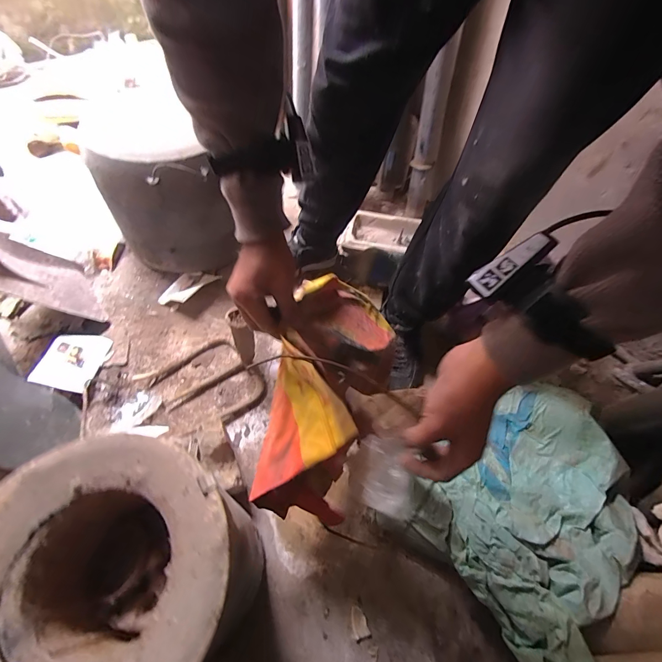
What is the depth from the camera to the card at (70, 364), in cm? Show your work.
Edges: (27, 380), (112, 342)
True size across the line of sight ≈ 20.6 cm
Apparent size = √((112 - 27)² + (380 - 342)²) = 93 px
Focal length ≈ 350 px
Distance = focal length · true size / apparent size = 350 · 20.6 / 93 = 77.5 cm
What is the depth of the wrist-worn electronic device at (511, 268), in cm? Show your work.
Edges: (472, 291), (553, 236)
True size across the line of sight ≈ 8.1 cm
Apparent size = √((553 - 472)² + (291 - 236)²) = 98 px
Distance = focal length · true size / apparent size = 350 · 8.1 / 98 = 28.9 cm
